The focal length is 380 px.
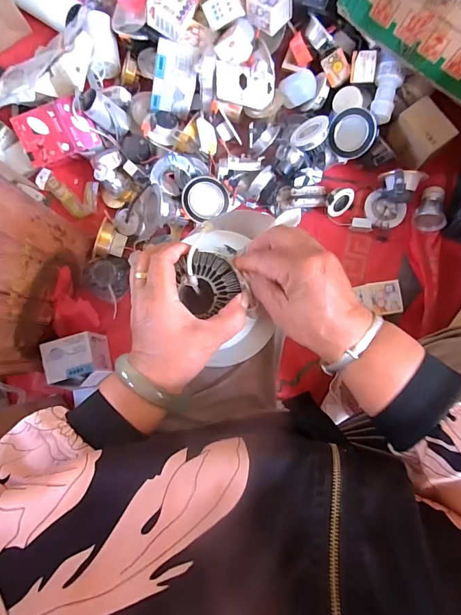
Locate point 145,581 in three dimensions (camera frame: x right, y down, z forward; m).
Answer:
(-0.040, 0.129, 0.179)

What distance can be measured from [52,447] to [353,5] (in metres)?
0.85

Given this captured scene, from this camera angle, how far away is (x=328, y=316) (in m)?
0.28

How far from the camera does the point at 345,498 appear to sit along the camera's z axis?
0.731 feet

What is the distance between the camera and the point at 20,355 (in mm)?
730

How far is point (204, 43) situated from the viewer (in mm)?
820

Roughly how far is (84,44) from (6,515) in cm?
92.3

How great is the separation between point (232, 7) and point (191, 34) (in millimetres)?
97

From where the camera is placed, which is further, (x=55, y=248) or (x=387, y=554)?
(x=55, y=248)

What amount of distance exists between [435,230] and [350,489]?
0.74m

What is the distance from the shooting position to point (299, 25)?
33.07 inches

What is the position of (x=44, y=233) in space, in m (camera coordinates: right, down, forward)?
(-0.309, -0.123, 0.661)

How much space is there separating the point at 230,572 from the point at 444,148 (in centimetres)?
95.9

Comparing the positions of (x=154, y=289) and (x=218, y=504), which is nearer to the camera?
(x=218, y=504)

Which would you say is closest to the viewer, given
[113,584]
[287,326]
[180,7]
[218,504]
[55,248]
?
[113,584]

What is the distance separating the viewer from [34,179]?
35.32 inches

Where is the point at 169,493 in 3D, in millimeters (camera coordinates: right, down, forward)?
(-35, 107, 218)

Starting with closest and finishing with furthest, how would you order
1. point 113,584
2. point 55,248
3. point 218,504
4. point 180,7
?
point 113,584 → point 218,504 → point 55,248 → point 180,7

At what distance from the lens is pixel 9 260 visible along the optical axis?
0.59 metres

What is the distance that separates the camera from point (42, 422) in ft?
1.02

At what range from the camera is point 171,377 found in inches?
12.26

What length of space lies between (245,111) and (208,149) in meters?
0.15

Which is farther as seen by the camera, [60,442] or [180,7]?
[180,7]
